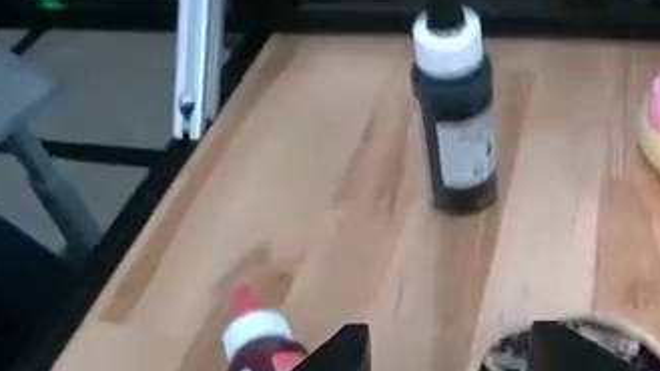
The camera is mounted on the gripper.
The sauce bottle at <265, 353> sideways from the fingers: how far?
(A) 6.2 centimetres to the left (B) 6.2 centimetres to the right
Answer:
A
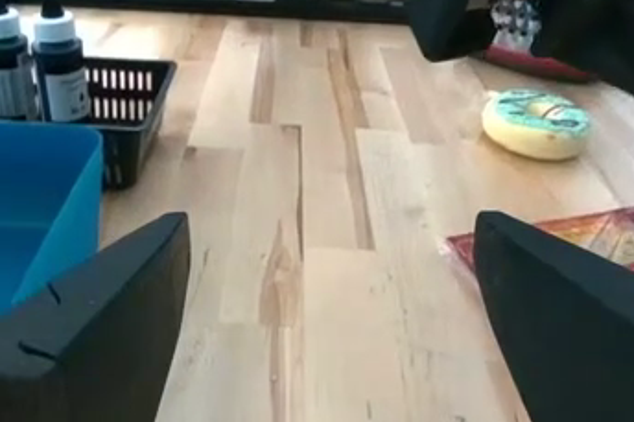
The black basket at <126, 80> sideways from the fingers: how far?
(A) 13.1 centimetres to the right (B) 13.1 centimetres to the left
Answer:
B
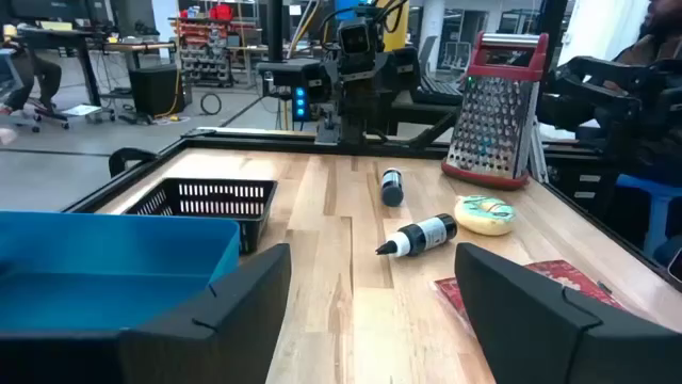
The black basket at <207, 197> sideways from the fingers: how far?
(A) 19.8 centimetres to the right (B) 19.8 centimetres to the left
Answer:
B
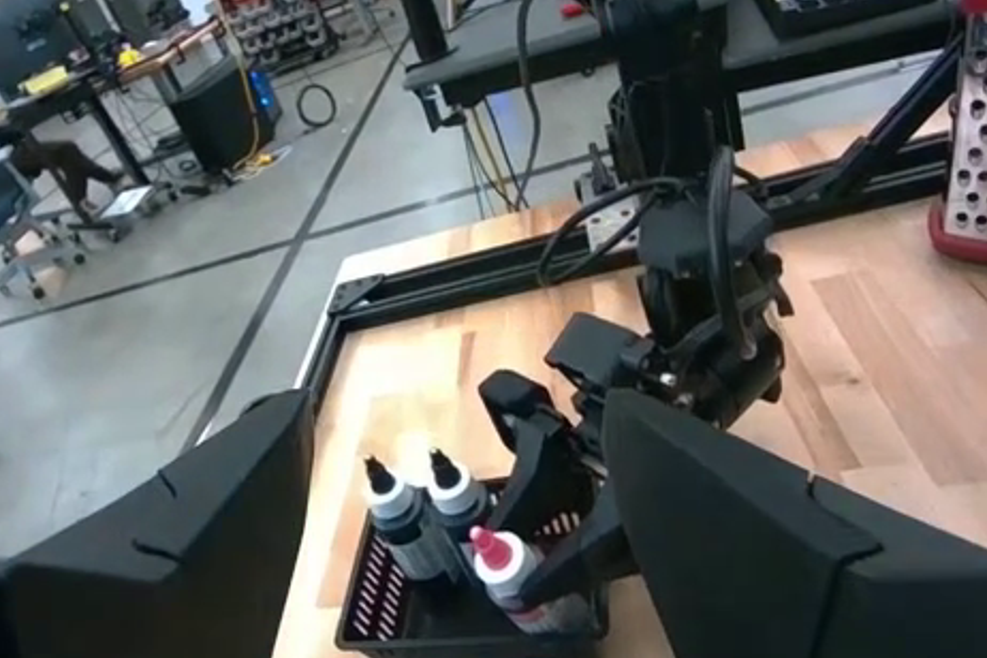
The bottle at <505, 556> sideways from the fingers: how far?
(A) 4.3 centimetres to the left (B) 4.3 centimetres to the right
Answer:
B
